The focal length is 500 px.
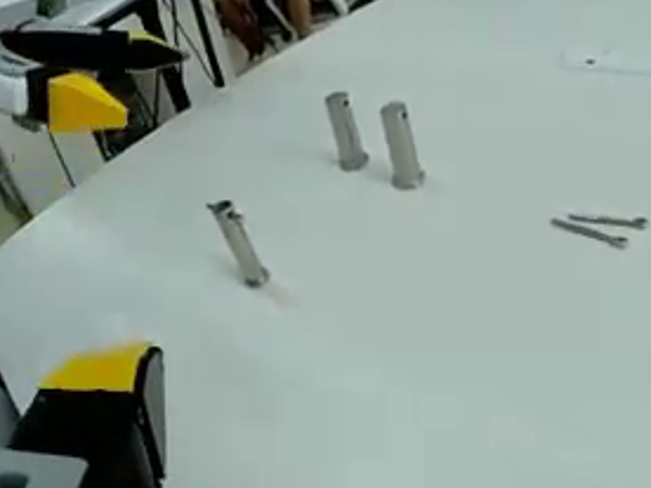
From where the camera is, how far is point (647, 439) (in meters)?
0.177

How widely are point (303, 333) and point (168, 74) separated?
74.2cm

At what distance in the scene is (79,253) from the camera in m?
0.440

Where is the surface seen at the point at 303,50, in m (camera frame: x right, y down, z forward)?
(-0.040, -0.294, 0.732)

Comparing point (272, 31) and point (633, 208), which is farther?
point (272, 31)

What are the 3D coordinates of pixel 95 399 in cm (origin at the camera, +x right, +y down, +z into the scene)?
(-4.8, 3.4, 9.3)

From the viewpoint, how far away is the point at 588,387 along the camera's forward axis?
20.9 cm

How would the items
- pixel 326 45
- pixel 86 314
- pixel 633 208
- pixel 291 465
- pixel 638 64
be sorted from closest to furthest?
pixel 291 465
pixel 633 208
pixel 86 314
pixel 638 64
pixel 326 45

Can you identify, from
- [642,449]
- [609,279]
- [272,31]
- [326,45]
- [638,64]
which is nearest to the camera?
[642,449]

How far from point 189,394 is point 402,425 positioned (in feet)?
0.412

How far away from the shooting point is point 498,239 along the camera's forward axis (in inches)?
12.03

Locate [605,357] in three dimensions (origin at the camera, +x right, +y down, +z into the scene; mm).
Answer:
(133, 63, 217)

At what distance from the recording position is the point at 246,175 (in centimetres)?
46.7

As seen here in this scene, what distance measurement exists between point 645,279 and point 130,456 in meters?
0.265

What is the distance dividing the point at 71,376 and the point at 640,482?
0.678ft

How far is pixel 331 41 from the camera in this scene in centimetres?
73.2

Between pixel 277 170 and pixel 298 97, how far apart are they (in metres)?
0.164

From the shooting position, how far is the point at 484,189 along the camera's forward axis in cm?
35.0

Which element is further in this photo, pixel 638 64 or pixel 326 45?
pixel 326 45

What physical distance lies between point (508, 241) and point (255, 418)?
0.186 metres

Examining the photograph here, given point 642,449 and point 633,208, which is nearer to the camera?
point 642,449

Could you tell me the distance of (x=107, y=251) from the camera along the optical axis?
0.430 meters

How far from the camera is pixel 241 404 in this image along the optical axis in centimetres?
26.8
